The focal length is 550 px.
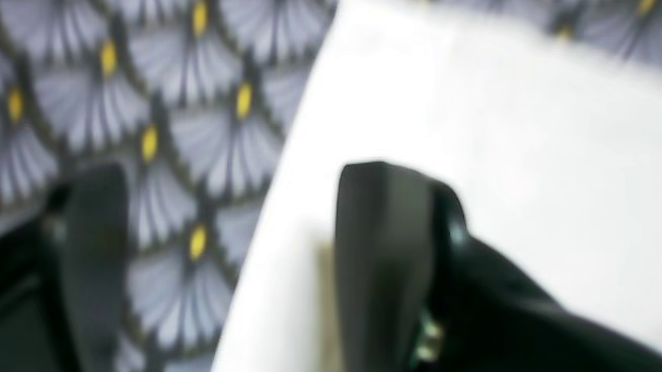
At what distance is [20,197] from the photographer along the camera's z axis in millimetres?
137

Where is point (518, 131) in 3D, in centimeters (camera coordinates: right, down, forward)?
(4.9, -1.4, 16.1)

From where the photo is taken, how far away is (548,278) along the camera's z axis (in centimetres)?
15.0

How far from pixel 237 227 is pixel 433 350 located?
0.071 m

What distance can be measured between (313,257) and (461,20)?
8.1 cm

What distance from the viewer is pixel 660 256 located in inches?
6.14

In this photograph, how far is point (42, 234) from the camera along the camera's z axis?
78 mm

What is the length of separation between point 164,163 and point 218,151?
1.5 cm

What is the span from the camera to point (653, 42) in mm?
174

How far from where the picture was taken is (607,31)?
6.81 inches

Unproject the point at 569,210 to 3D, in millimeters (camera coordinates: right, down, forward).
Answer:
(61, 7, 156)

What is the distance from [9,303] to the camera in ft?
0.227

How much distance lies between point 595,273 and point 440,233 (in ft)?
0.286

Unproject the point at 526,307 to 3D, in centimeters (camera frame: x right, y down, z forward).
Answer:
(2.4, 1.5, 7.3)

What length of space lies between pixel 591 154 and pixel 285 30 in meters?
0.089

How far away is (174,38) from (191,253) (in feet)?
0.202

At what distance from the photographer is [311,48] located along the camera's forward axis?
16.1cm

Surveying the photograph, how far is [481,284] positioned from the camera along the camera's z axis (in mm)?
80
